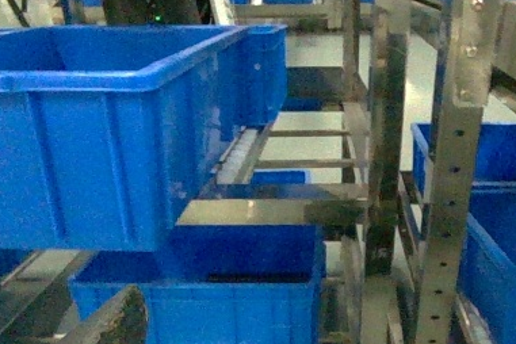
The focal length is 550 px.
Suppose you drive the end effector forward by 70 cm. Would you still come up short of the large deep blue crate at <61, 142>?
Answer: No.
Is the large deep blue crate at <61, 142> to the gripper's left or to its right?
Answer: left
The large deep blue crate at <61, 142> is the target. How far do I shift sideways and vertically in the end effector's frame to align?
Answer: 23.8 cm left, 14.1 cm down.
